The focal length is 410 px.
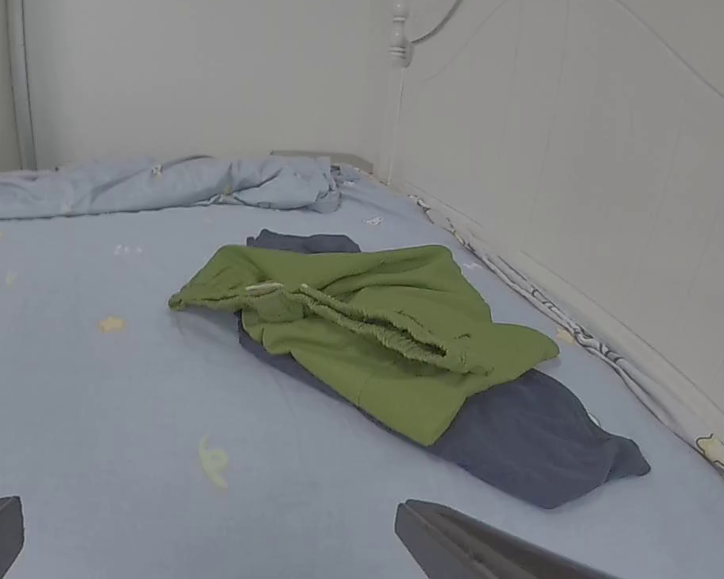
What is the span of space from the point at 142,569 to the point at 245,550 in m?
0.065

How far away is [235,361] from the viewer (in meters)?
0.400

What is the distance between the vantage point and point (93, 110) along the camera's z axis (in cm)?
147.8

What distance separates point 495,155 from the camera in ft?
2.788

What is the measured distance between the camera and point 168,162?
0.921 metres

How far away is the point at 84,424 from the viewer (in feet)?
0.888

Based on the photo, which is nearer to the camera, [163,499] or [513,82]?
[163,499]

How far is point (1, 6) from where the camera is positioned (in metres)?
1.087

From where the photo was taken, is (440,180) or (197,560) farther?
(440,180)

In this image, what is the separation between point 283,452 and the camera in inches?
12.18

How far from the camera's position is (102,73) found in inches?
56.35

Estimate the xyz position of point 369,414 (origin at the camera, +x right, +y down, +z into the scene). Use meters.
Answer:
(0.010, 0.111, 0.374)

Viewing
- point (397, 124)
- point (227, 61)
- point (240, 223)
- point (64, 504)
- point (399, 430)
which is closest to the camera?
point (64, 504)

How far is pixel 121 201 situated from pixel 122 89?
43.27 inches

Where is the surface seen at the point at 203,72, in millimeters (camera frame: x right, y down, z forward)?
(-620, -953, 1586)

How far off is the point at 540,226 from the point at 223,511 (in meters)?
0.672

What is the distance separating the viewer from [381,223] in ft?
3.124

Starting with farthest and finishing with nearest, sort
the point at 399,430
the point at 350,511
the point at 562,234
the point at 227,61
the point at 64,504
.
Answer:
1. the point at 227,61
2. the point at 562,234
3. the point at 399,430
4. the point at 350,511
5. the point at 64,504

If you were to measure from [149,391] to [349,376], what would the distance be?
0.180m

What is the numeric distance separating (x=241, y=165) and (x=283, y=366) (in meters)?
0.706

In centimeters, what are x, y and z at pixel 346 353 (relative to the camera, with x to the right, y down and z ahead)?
(-1.3, 5.8, 38.4)

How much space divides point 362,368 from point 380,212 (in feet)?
2.388
